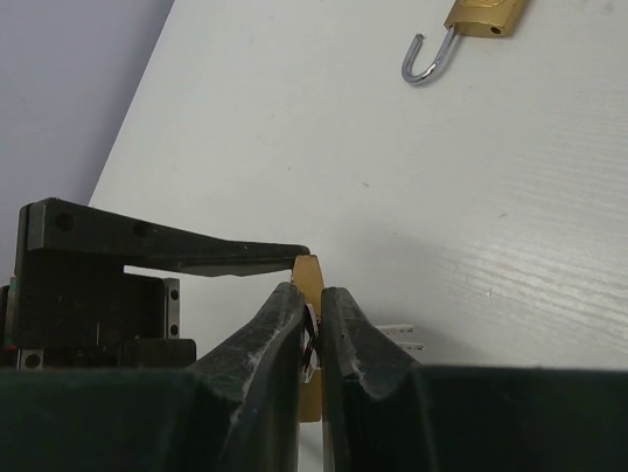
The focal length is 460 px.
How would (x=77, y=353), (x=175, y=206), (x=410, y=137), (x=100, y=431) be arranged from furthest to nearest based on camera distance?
1. (x=175, y=206)
2. (x=410, y=137)
3. (x=77, y=353)
4. (x=100, y=431)

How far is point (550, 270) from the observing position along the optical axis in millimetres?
238

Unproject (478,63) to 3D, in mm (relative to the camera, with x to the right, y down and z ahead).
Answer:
(111, -116, 307)

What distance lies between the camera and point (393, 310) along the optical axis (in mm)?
293

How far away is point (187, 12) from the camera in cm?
66.8

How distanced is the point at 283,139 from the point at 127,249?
0.247m

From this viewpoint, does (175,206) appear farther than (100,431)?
Yes

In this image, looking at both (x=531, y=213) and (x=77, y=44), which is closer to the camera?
(x=531, y=213)

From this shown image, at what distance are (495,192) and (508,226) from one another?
2.3cm

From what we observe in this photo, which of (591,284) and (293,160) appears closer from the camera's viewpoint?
(591,284)

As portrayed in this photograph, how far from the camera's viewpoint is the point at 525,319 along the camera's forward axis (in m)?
0.238

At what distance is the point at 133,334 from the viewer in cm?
22.9

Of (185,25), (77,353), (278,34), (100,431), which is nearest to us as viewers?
(100,431)

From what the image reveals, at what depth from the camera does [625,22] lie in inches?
9.86

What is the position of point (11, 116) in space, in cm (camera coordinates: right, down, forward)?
(-42.1, -16.6, 63.8)

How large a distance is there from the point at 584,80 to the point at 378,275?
0.549ft

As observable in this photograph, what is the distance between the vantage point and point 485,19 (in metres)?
0.296

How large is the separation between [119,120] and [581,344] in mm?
718

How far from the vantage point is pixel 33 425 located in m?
0.031

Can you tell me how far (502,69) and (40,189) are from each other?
2.159ft

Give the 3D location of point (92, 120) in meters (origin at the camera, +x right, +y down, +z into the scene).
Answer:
(-0.341, -0.177, 0.709)

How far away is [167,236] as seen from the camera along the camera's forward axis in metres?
0.213

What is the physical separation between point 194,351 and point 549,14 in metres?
0.295
